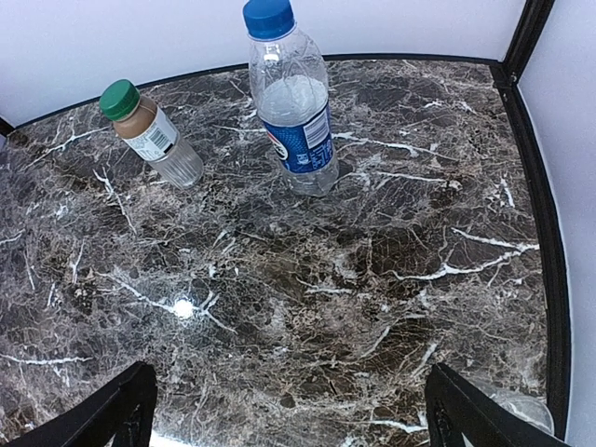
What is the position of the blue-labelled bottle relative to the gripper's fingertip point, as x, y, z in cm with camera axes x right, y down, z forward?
[0.0, -15.5, 10.3]
